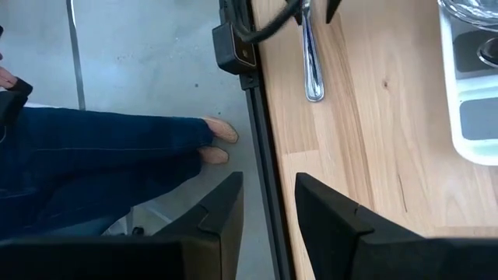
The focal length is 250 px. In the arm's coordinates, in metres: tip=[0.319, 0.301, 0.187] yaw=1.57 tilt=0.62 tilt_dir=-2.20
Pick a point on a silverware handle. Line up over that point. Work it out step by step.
Silverware handle: pixel (313, 80)
Where the gripper would land: (344, 156)
Offset right in the picture ≈ -0.033 m
Offset up in the picture ≈ 0.085 m
Picture right, in the arm's axes = (cos(yaw), sin(yaw)) = (cos(1.57), sin(1.57)) = (0.001, 1.000)
Picture up, in the arm's axes = (-sin(yaw), cos(yaw)) = (-1.000, 0.001)
Move = offset right × picture right + offset up × picture up = -0.033 × (0.001, 1.000) + 0.085 × (-1.000, 0.001) = (-0.085, -0.033) m
Goal = tip + move = (0.319, 0.301) + (-0.085, -0.033) = (0.234, 0.268) m
Distance to move = √((-0.085)² + (-0.033)²) = 0.091 m
Lined up before moving (within 0.02 m)? 0.091 ≥ 0.02, so no
